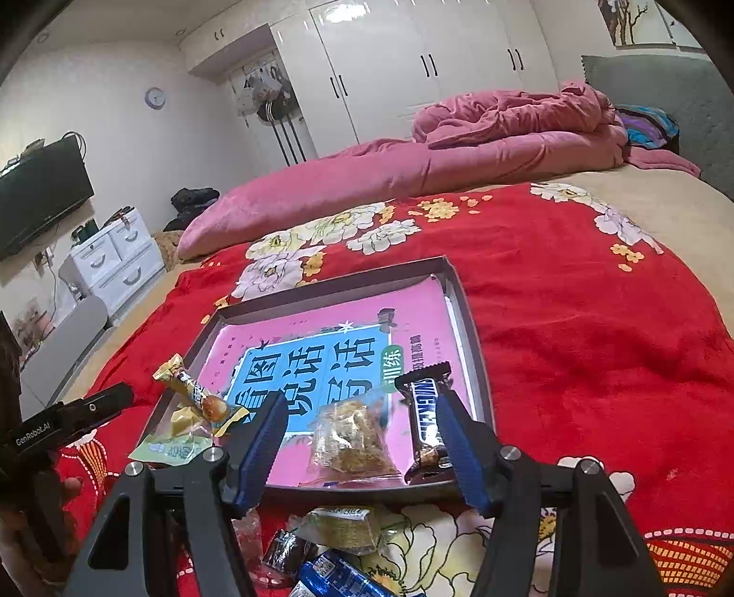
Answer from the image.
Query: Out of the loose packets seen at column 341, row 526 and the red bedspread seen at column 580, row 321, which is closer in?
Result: The loose packets
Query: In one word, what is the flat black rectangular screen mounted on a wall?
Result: Television
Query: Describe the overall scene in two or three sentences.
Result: A shallow, dark-rimmed tray with a pink and blue printed sheet and several wrapped snacks sits on a red floral cover in a bedroom. More packets lie in front of the tray, and the gripper's jaws reach in from the bottom of the view. Behind are a rolled-up pink quilt, white cupboards and pale walls.
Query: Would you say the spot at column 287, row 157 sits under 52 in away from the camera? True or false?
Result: False
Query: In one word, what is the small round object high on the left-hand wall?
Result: Clock
